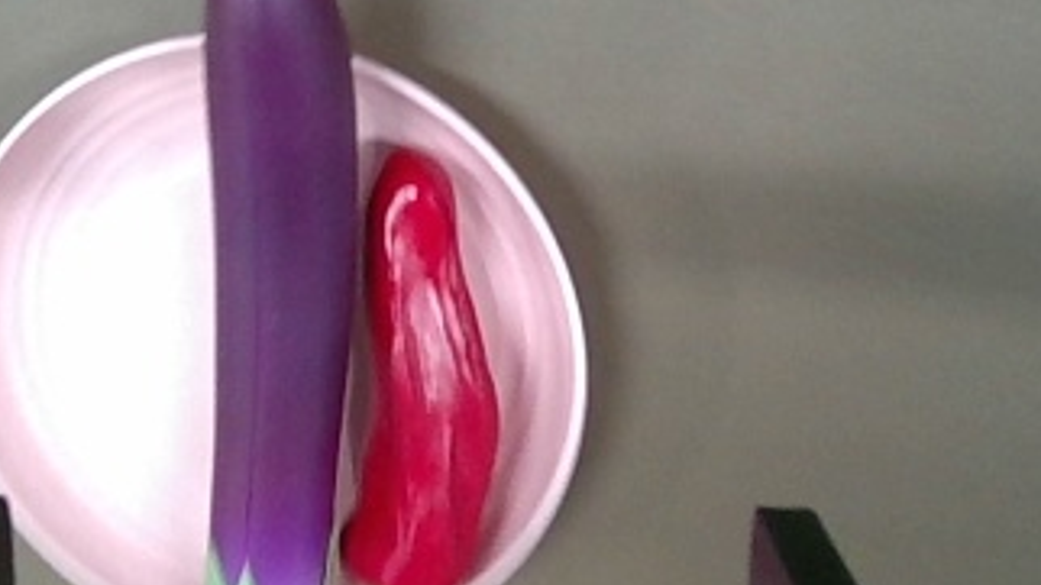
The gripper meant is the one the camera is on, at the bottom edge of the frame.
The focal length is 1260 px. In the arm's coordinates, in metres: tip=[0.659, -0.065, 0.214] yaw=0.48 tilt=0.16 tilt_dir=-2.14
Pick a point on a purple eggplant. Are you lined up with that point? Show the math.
Purple eggplant: pixel (282, 324)
Spot straight below the gripper: (521, 214)
Error right in the picture ~ -0.061 m
Error up in the picture ~ -0.024 m
Picture right, in the arm's axes = (cos(yaw), sin(yaw)) = (cos(0.48), sin(0.48)) = (0.887, 0.462)
Picture up, in the arm's axes = (-sin(yaw), cos(yaw)) = (-0.462, 0.887)
Move = error right * picture right + error up * picture up = -0.061 * (0.887, 0.462) + (-0.024) * (-0.462, 0.887) = (-0.043, -0.049) m
New position = tip + move = (0.659, -0.065) + (-0.043, -0.049) = (0.616, -0.114) m
Length of the move = sqrt((-0.043)**2 + (-0.049)**2) = 0.065 m
Lined up (within 0.02 m)? 0.065 >= 0.02, so no
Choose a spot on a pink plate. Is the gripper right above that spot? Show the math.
Pink plate: pixel (82, 353)
Spot straight below the gripper: (521, 214)
Error right in the picture ~ -0.144 m
Error up in the picture ~ -0.054 m
Picture right, in the arm's axes = (cos(yaw), sin(yaw)) = (cos(0.48), sin(0.48)) = (0.887, 0.462)
Picture up, in the arm's axes = (-sin(yaw), cos(yaw)) = (-0.462, 0.887)
Move = error right * picture right + error up * picture up = -0.144 * (0.887, 0.462) + (-0.054) * (-0.462, 0.887) = (-0.103, -0.114) m
New position = tip + move = (0.659, -0.065) + (-0.103, -0.114) = (0.556, -0.179) m
Length of the move = sqrt((-0.103)**2 + (-0.114)**2) = 0.154 m
Lined up (within 0.02 m)? 0.154 >= 0.02, so no
